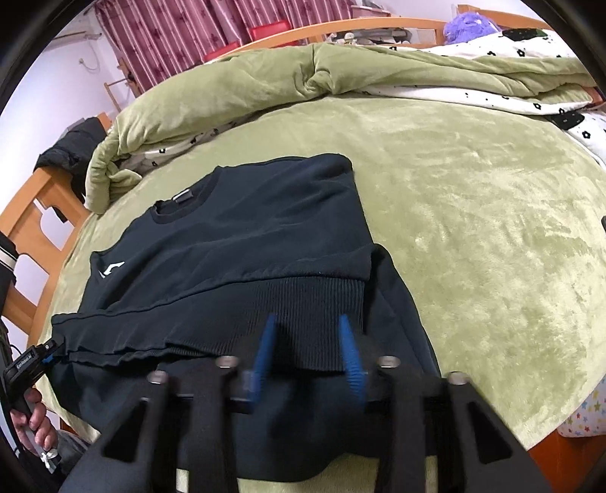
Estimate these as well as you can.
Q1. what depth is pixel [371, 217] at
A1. 231 millimeters.

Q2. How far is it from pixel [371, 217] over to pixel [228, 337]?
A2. 176 millimeters.

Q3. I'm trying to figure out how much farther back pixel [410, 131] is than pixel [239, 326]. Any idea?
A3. 191 millimeters.

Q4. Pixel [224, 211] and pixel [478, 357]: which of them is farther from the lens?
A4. Pixel [224, 211].

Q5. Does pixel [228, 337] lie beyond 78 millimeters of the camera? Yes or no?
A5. Yes.

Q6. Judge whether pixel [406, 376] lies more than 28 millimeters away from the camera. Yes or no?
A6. Yes.

